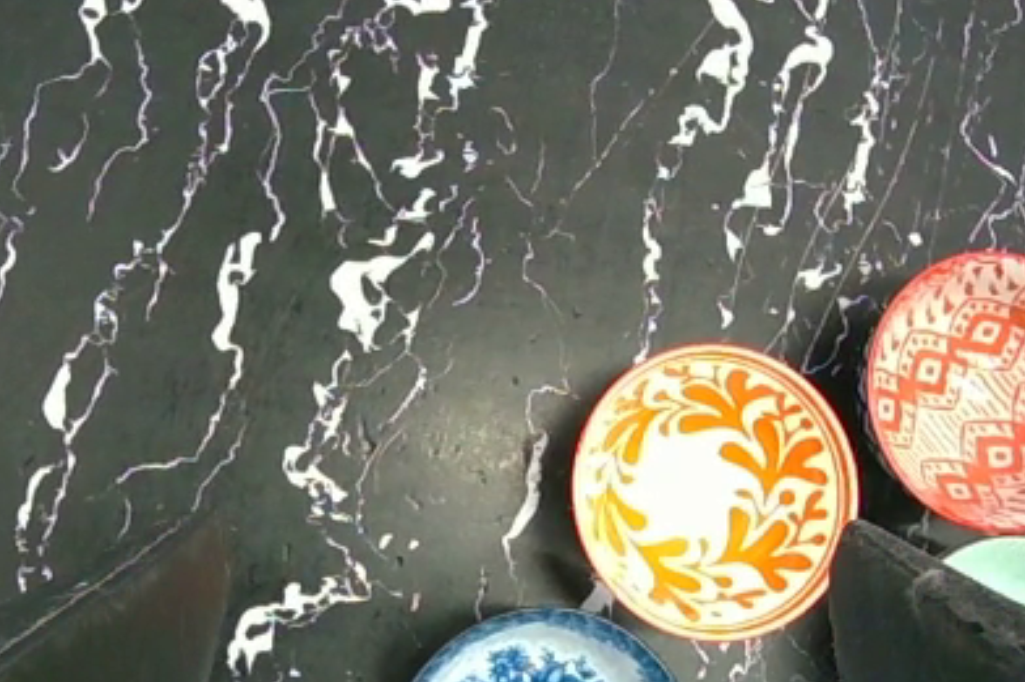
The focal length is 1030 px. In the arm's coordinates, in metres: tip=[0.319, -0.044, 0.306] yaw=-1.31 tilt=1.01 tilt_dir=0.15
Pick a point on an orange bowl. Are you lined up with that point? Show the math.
Orange bowl: at (715, 476)
Where the gripper would land if lowered vertically: (413, 537)
Offset right in the picture ≈ 0.127 m
Offset up in the picture ≈ 0.026 m
Picture right, in the arm's axes = (cos(yaw), sin(yaw)) = (cos(-1.31), sin(-1.31)) = (0.258, -0.966)
Picture up, in the arm's axes = (-sin(yaw), cos(yaw)) = (0.966, 0.258)
Move = offset right × picture right + offset up × picture up = 0.127 × (0.258, -0.966) + 0.026 × (0.966, 0.258) = (0.058, -0.116) m
New position = tip + move = (0.319, -0.044) + (0.058, -0.116) = (0.377, -0.160) m
Length of the move = √(0.058² + (-0.116)²) = 0.130 m
Lined up (within 0.02 m)? 0.130 ≥ 0.02, so no
